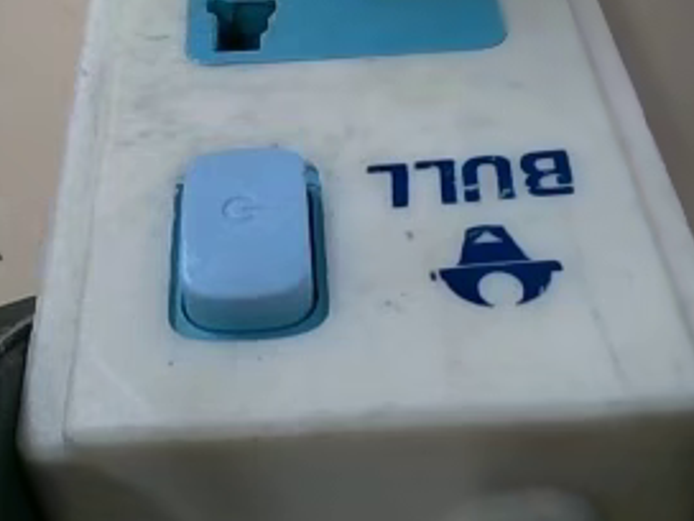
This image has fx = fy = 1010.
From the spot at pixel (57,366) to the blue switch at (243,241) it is 1.7 cm.
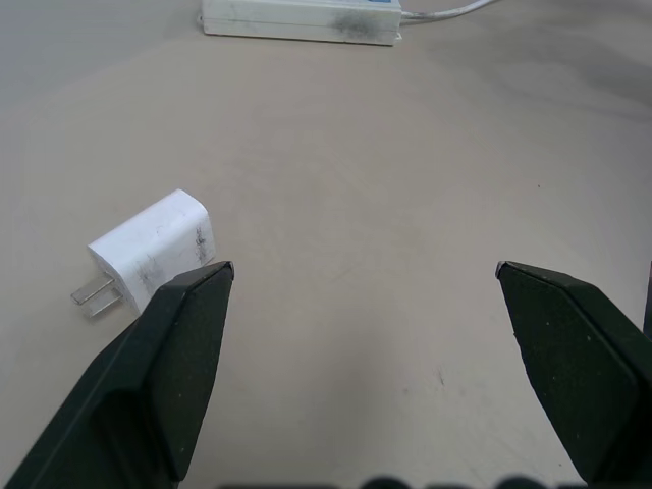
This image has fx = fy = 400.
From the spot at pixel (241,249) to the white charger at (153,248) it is 5.0 cm.
